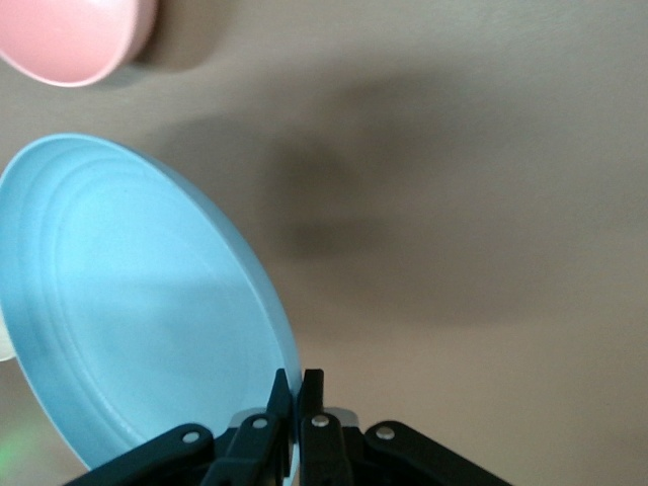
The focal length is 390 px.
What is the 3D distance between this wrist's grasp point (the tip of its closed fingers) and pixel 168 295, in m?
0.076

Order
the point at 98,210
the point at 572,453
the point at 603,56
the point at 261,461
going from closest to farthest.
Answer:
the point at 261,461
the point at 98,210
the point at 603,56
the point at 572,453

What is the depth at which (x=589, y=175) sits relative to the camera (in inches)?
10.22

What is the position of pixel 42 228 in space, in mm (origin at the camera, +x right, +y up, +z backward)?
(-137, 8, -186)

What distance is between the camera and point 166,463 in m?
0.098

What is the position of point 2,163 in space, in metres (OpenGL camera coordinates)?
(-0.309, 0.077, -0.371)

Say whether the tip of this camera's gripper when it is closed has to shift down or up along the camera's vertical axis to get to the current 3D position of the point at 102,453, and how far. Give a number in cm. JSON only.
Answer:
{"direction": "down", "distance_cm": 5.4}

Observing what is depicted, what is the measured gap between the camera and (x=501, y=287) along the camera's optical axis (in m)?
0.311

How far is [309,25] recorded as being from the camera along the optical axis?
0.848 ft

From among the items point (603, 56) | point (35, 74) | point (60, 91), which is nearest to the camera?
point (603, 56)

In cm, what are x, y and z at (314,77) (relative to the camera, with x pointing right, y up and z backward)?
(-0.8, 11.7, -27.3)

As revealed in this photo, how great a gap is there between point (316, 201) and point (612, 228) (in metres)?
0.214

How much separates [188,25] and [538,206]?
0.279m

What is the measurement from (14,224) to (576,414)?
1.454 feet

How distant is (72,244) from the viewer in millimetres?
189

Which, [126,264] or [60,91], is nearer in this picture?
[126,264]

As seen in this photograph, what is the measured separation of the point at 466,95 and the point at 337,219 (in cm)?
12.9

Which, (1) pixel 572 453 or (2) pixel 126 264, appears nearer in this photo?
(2) pixel 126 264

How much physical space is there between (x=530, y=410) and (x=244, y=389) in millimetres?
302

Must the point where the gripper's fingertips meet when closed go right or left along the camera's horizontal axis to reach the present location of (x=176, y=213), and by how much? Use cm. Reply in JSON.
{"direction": "left", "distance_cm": 5.1}

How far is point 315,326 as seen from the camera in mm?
374

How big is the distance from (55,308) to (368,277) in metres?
0.222

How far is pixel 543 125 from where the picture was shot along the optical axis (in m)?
0.253

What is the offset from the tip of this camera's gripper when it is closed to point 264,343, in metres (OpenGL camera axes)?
(-0.016, 0.016, -0.009)

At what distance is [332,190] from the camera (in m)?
0.308

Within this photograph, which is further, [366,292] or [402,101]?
[366,292]

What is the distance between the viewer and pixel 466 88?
0.834ft
